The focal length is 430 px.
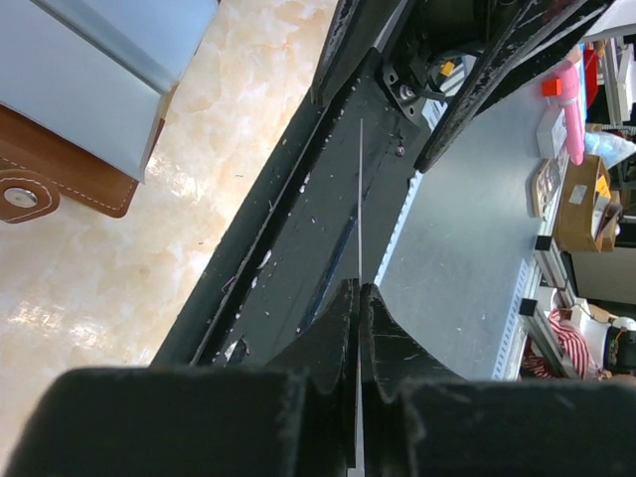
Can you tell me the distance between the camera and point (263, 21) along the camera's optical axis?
0.281 metres

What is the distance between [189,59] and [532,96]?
61.2cm

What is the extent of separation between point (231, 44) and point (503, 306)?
543mm

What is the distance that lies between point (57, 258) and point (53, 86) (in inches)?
2.98

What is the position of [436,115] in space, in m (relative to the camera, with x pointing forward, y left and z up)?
(0.451, -0.128, 0.132)

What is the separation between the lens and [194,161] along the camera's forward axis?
254mm

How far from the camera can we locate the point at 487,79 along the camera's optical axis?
12.0 centimetres

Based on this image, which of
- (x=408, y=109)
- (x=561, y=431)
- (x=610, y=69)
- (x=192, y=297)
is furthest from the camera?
(x=610, y=69)

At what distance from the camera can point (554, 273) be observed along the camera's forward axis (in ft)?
2.471

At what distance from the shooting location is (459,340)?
523 mm

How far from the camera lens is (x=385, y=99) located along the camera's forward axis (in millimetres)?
378

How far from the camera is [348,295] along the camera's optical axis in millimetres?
125

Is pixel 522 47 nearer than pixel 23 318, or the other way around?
pixel 522 47

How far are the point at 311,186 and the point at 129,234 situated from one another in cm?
13.6

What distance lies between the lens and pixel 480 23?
36.1cm

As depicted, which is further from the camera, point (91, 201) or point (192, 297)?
point (192, 297)

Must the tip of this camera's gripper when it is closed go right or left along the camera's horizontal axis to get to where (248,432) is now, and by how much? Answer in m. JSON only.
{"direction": "left", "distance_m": 0.019}

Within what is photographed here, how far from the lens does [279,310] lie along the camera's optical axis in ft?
1.008

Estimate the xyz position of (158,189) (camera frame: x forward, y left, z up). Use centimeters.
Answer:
(24.0, 8.5, 2.7)

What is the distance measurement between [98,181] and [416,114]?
296mm

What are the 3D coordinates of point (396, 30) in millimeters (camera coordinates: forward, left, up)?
(378, -70, 186)

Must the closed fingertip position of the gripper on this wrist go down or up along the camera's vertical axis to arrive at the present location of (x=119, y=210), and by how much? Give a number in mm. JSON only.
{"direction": "up", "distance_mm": 33}

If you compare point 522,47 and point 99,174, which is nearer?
point 522,47

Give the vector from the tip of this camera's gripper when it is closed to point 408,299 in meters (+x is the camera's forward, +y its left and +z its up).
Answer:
(0.282, -0.079, -0.043)

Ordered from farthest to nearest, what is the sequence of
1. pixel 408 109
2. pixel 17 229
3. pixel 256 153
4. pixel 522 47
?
pixel 408 109 > pixel 256 153 > pixel 17 229 > pixel 522 47

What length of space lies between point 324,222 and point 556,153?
573 mm

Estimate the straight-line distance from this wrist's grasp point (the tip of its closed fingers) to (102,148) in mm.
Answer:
124
